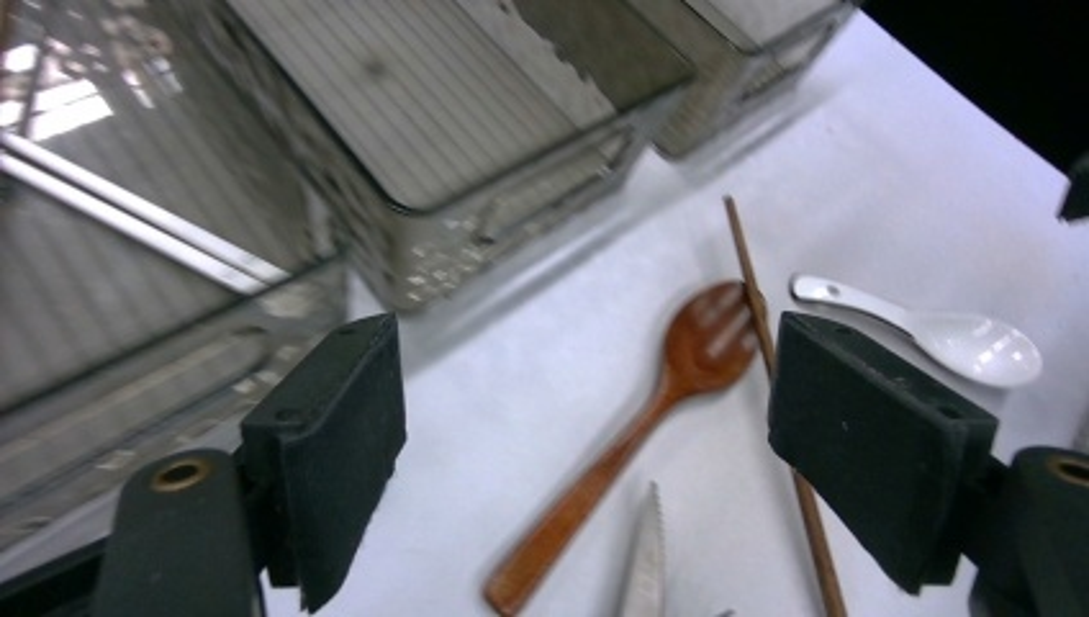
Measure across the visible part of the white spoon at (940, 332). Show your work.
Physical span ≈ 13.4 cm
Edges: (797, 275), (1038, 372)
Span in the image = √((1038 - 797)² + (372 - 275)²) = 260 px
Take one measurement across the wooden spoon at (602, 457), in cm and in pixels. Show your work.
Physical span ≈ 16.8 cm
Edges: (486, 582), (748, 302)
Span in the image = √((748 - 486)² + (582 - 302)²) = 383 px
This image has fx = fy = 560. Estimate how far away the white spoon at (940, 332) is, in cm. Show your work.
Distance = focal length · physical span / span in the image = 560 · 13.4 / 260 = 28.9 cm
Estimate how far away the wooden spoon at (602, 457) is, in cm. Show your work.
Distance = focal length · physical span / span in the image = 560 · 16.8 / 383 = 24.6 cm
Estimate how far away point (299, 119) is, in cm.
19.0
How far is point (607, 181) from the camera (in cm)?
27.2
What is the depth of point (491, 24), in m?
0.322
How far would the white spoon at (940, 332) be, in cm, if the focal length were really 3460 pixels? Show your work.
Distance = focal length · physical span / span in the image = 3460 · 13.4 / 260 = 178.3 cm
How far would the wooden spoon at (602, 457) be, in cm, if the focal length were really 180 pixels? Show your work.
Distance = focal length · physical span / span in the image = 180 · 16.8 / 383 = 7.9 cm
